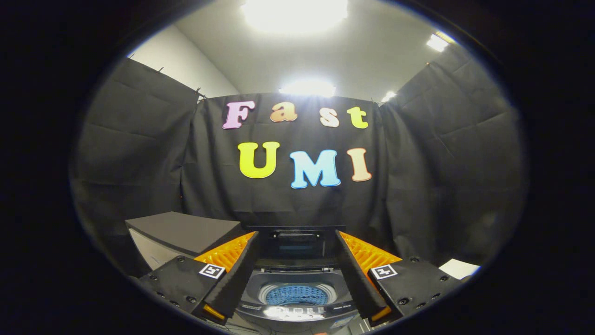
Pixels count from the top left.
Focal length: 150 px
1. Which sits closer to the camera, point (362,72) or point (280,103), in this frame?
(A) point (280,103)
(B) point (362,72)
(A)
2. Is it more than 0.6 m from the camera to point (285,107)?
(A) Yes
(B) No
(A)
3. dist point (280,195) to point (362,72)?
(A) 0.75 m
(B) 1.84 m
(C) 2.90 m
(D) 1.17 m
(C)
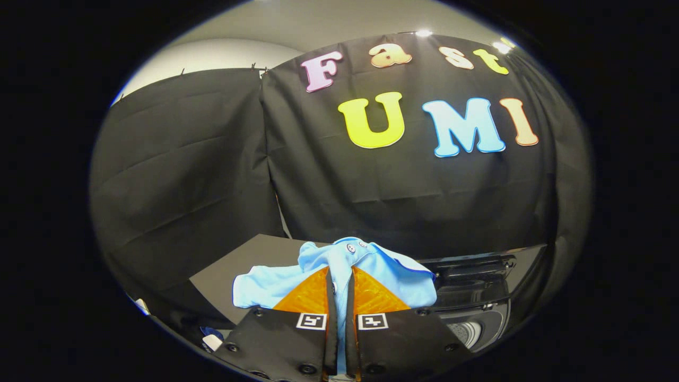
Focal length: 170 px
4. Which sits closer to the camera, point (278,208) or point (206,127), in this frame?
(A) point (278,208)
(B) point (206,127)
(B)
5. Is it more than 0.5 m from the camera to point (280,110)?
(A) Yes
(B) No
(A)
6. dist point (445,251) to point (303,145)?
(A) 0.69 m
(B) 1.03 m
(B)
